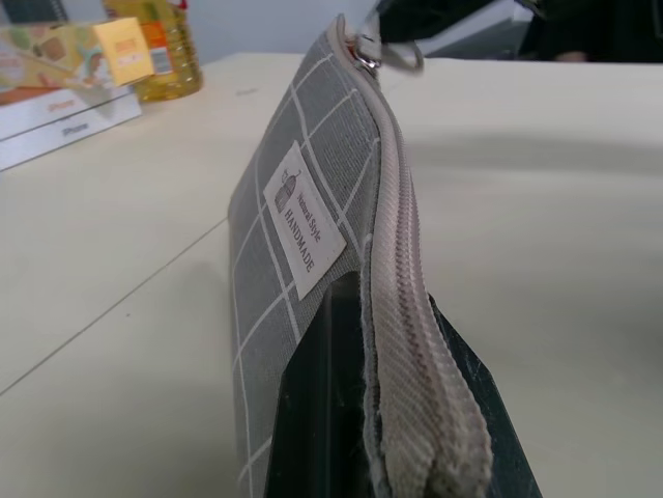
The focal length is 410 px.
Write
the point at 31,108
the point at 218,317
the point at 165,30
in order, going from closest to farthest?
the point at 218,317
the point at 31,108
the point at 165,30

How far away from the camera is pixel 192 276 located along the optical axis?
0.258 meters

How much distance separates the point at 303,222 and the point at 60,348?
7.01 inches

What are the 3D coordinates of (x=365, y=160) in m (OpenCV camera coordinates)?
(0.009, -0.024, 0.107)

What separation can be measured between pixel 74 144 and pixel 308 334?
53.5 centimetres

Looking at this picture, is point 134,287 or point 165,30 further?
point 165,30

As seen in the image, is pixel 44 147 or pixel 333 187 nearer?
pixel 333 187

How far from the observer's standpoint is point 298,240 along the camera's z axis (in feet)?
0.415

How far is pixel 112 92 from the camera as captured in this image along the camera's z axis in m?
0.517

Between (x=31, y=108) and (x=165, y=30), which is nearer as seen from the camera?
(x=31, y=108)

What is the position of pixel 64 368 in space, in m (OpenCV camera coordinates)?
(-0.135, 0.060, 0.207)

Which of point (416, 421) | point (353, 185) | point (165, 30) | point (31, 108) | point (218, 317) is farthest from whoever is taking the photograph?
point (165, 30)

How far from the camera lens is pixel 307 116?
150 millimetres

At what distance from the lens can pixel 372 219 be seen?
86 millimetres

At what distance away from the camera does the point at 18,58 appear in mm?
487

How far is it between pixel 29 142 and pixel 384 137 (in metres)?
0.508

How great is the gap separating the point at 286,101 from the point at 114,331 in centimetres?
15.6

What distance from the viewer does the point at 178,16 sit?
1.871 feet

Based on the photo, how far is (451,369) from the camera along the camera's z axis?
61 mm

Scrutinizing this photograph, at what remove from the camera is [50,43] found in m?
0.456

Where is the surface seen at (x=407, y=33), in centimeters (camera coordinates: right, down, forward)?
(4.3, -12.0, 22.4)

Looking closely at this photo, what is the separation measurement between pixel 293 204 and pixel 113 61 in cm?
43.0

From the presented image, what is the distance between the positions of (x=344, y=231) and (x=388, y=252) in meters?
0.032
